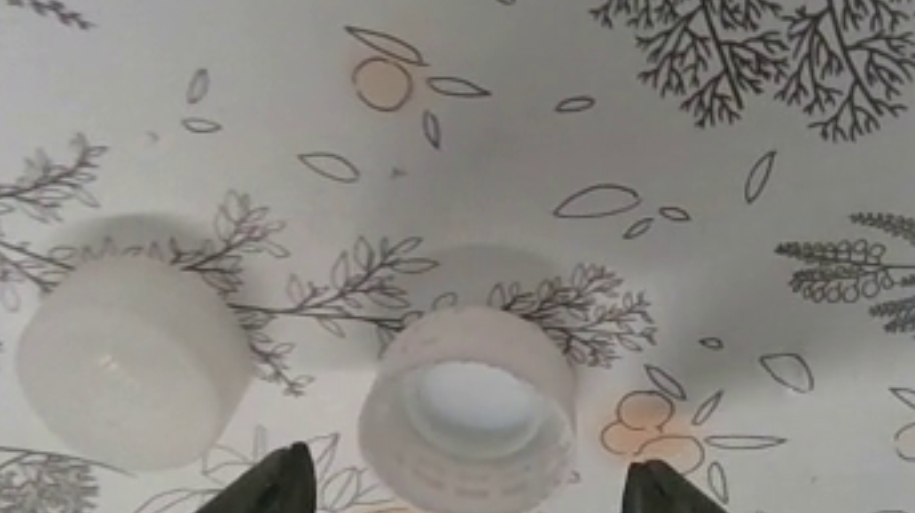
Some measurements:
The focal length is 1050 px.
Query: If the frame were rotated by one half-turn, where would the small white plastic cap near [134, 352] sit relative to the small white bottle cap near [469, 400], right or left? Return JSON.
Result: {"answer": "right"}
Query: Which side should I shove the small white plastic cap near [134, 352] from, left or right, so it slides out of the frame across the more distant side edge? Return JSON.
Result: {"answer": "left"}
